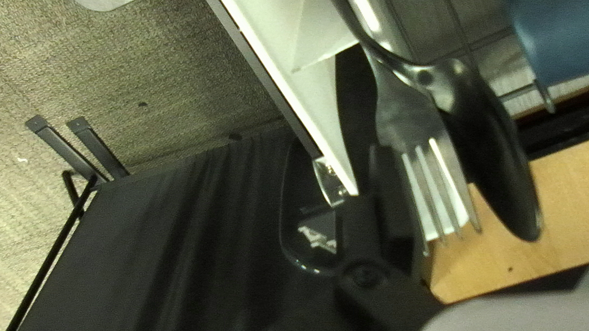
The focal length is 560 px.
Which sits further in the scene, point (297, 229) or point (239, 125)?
point (239, 125)

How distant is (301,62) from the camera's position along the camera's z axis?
0.226m

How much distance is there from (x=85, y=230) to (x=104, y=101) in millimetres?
312

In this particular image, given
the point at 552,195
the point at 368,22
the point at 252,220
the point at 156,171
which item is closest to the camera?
the point at 368,22

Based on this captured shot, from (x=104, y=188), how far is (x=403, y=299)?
1501 mm

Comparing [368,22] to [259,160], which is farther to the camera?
[259,160]

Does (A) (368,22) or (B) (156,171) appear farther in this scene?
(B) (156,171)

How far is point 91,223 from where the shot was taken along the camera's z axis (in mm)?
1389

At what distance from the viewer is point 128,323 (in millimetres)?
1036

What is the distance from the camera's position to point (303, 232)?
381 mm

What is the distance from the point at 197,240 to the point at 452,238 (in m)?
0.805

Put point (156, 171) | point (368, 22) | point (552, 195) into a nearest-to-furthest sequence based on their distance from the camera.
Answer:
point (368, 22) → point (552, 195) → point (156, 171)

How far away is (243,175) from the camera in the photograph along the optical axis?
1.265m

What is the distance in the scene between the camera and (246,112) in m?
1.380

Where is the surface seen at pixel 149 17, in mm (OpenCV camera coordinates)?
(-313, -322, 1260)

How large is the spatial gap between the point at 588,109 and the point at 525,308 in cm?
27.4

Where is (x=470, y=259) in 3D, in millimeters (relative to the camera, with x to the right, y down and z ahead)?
(135, 72, 425)

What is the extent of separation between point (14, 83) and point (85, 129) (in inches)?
7.27

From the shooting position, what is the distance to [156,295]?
1064 mm

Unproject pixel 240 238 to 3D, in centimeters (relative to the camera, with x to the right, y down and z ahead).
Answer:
(-10.3, 14.0, 109.4)

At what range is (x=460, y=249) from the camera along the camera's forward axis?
0.419 meters

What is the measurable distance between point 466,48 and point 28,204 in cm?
155.5

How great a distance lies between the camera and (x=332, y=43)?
0.223 m
